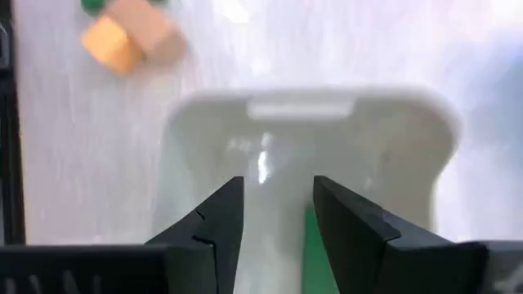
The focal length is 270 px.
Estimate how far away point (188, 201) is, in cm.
16.5
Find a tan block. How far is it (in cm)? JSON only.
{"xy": [157, 35], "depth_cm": 20.1}
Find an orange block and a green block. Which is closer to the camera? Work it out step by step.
Orange block: pixel (108, 42), depth ≈ 20.5 cm
Green block: pixel (319, 276), depth ≈ 17.5 cm
Comparison: 17.5 < 20.5
Closer to the camera: green block
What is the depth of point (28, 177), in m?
0.233
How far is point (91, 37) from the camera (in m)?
0.207
